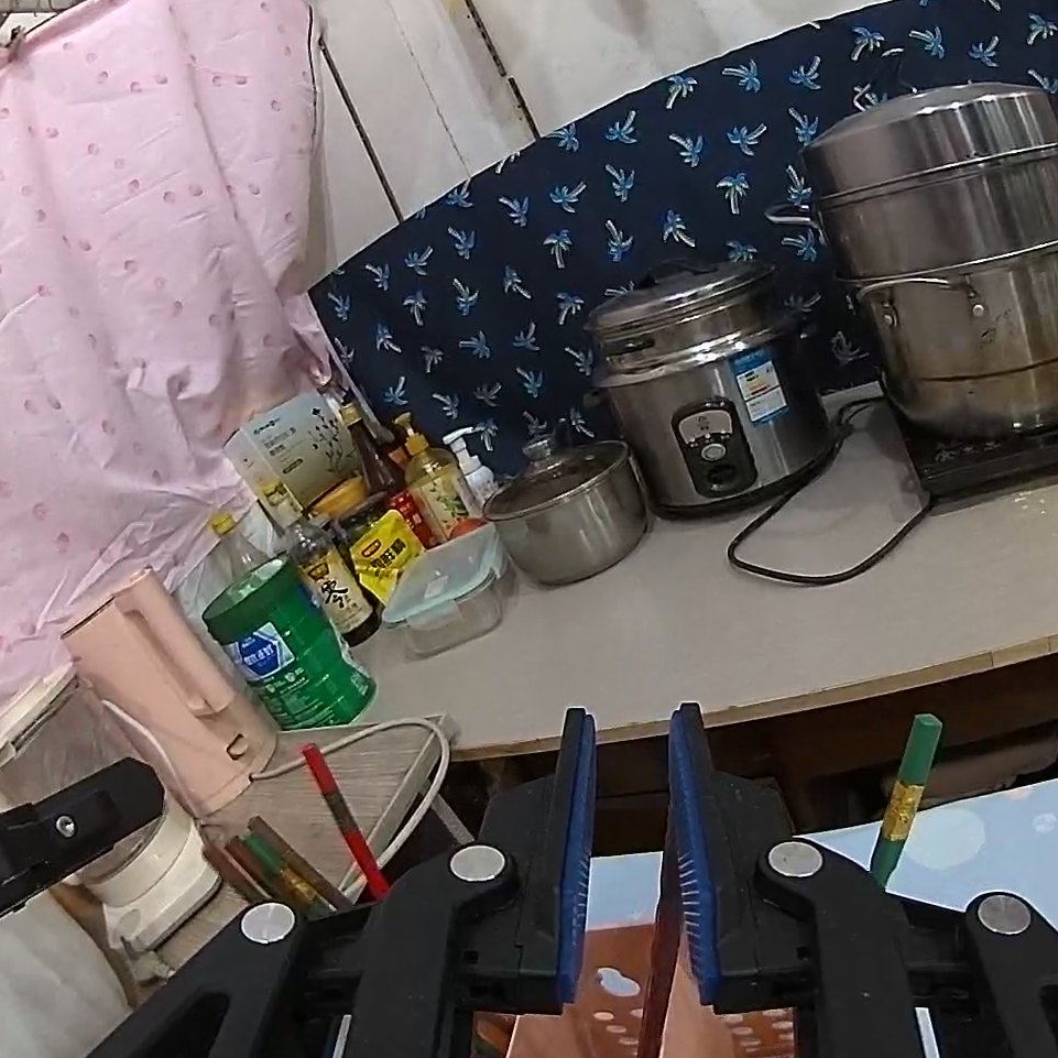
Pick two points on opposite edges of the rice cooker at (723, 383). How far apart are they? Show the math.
Real size ≈ 22.3 cm
Endpoints: (614, 415), (804, 361)
Apparent size = √((804 - 614)² + (415 - 361)²) = 198 px
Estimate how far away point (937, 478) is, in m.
0.589
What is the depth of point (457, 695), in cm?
66.4
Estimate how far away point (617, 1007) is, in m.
0.253
